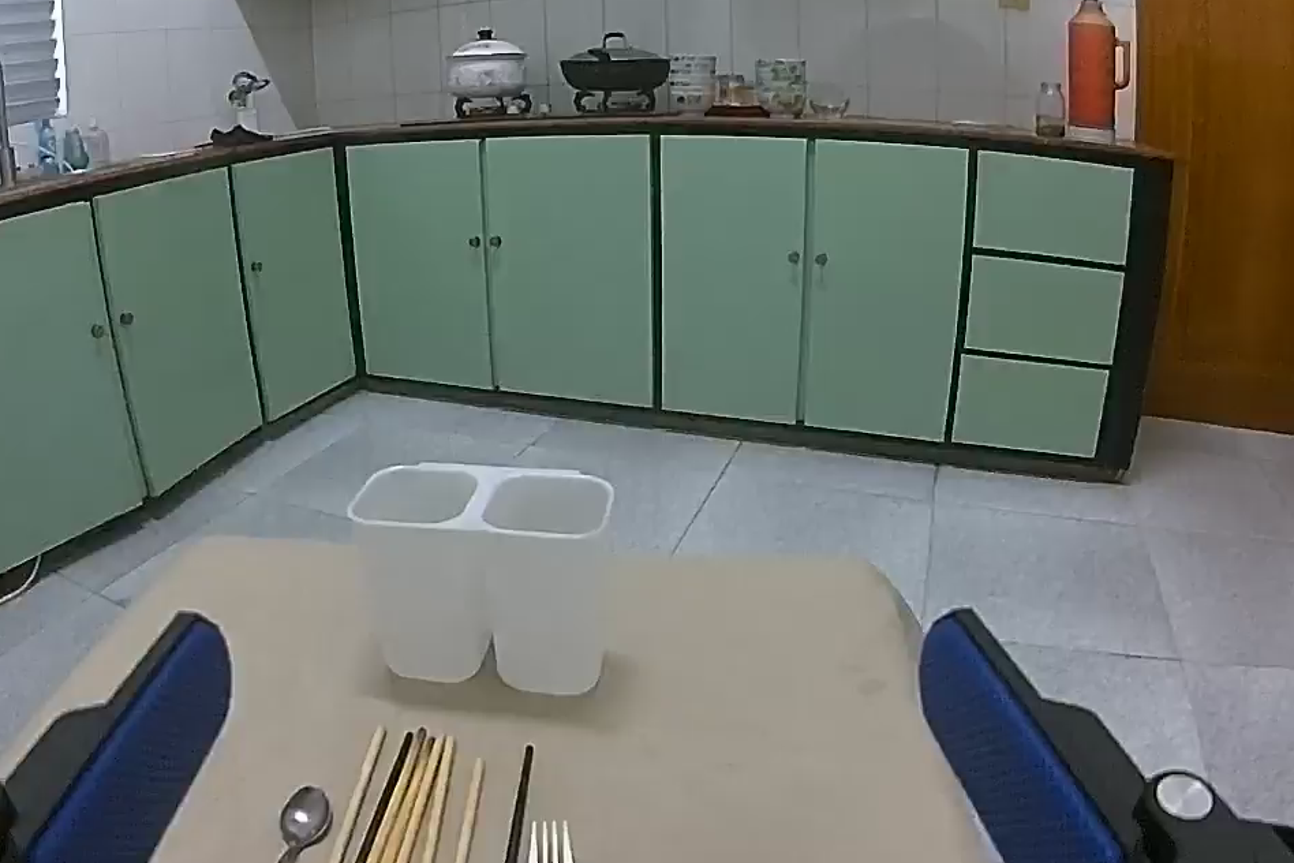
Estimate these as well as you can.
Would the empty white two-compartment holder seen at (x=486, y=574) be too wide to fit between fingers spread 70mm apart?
yep
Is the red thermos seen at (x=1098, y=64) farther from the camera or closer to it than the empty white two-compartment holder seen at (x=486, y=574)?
farther
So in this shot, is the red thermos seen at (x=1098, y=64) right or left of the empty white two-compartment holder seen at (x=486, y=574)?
right
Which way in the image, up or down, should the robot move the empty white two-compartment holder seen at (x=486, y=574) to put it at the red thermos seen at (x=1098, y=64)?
up
